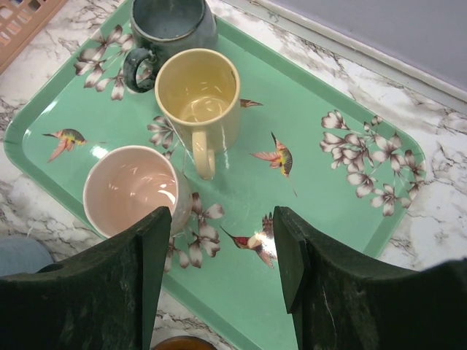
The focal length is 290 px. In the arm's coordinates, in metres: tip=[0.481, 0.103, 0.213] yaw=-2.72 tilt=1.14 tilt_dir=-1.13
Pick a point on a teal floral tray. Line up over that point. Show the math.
Teal floral tray: at (314, 153)
Spot straight below the gripper: (230, 234)
Gap right in the picture: about 0.102 m
Gap up in the picture: about 0.096 m
Picture right, in the arm's axes = (cos(yaw), sin(yaw)) = (cos(-2.72), sin(-2.72)) = (-0.912, -0.409)
Picture up, in the arm's axes = (-sin(yaw), cos(yaw)) = (0.409, -0.912)
Move = gap right * picture right + gap up * picture up = 0.102 * (-0.912, -0.409) + 0.096 * (0.409, -0.912) = (-0.054, -0.129) m
Target = tip + move = (0.481, 0.103) + (-0.054, -0.129) = (0.427, -0.026) m
Length of the move = sqrt((-0.054)^2 + (-0.129)^2) = 0.140 m
Lined up to begin with (within 0.02 m)? 0.140 >= 0.02, so no
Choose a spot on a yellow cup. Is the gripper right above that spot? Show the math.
Yellow cup: at (197, 90)
Spot straight below the gripper: (230, 234)
Gap right in the picture: about -0.039 m
Gap up in the picture: about 0.165 m
Picture right, in the arm's axes = (cos(yaw), sin(yaw)) = (cos(-2.72), sin(-2.72)) = (-0.912, -0.409)
Picture up, in the arm's axes = (-sin(yaw), cos(yaw)) = (0.409, -0.912)
Move = gap right * picture right + gap up * picture up = -0.039 * (-0.912, -0.409) + 0.165 * (0.409, -0.912) = (0.103, -0.135) m
Target = tip + move = (0.481, 0.103) + (0.103, -0.135) = (0.584, -0.032) m
Length of the move = sqrt(0.103^2 + (-0.135)^2) = 0.170 m
Lined up (within 0.02 m)? 0.170 >= 0.02, so no
